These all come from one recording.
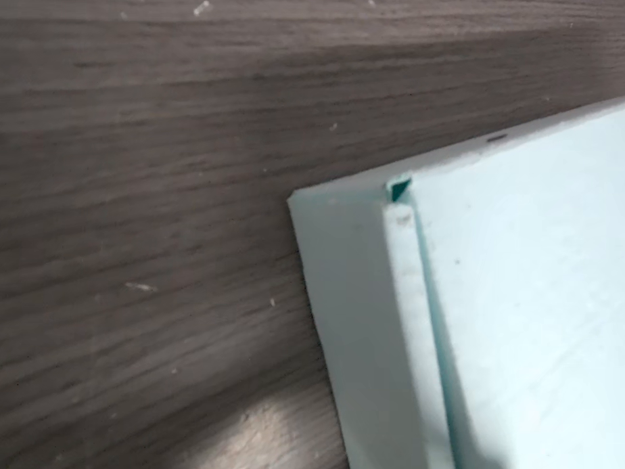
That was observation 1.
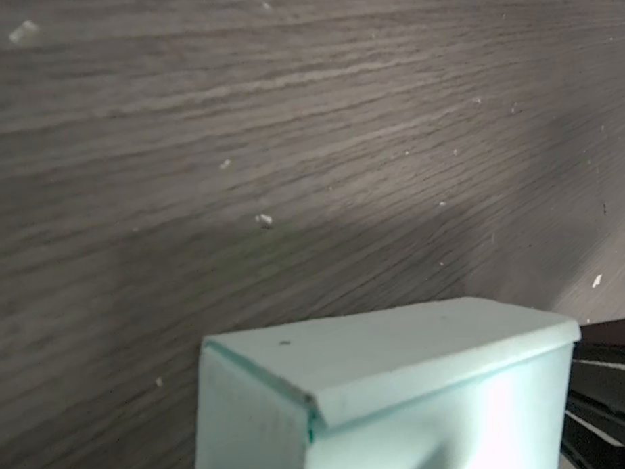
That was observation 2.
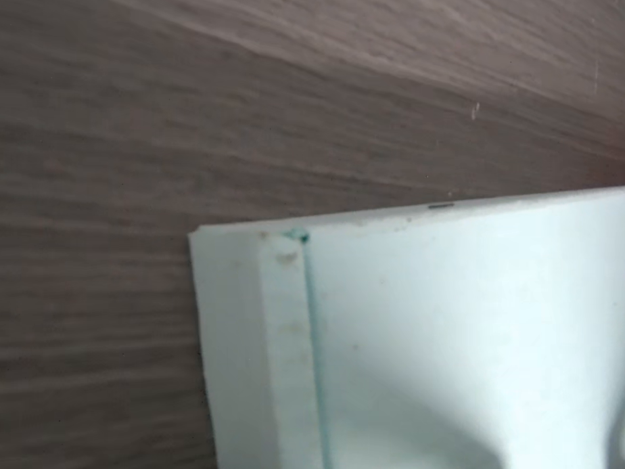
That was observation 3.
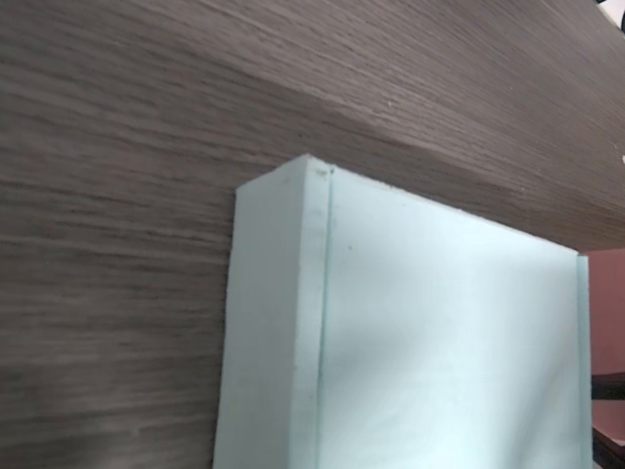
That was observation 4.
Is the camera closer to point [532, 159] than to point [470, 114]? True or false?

false

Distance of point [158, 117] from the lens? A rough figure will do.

approximately 5 inches

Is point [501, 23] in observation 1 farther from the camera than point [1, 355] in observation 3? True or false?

true

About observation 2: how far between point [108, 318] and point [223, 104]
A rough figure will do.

approximately 2 inches

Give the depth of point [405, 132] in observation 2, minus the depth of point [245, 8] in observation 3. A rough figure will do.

1 inch

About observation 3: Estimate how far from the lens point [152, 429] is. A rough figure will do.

approximately 4 inches

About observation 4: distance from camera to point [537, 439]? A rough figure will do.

approximately 6 inches

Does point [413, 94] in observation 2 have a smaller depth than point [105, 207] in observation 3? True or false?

false

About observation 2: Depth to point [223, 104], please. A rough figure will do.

approximately 4 inches

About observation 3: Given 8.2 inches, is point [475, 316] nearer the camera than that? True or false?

true

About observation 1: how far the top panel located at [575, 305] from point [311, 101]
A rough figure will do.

approximately 3 inches

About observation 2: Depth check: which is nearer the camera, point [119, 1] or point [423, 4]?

point [119, 1]

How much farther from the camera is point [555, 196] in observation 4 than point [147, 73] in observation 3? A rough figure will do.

7 inches

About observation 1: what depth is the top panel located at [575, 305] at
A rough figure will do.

approximately 4 inches

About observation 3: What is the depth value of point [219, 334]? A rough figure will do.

approximately 3 inches

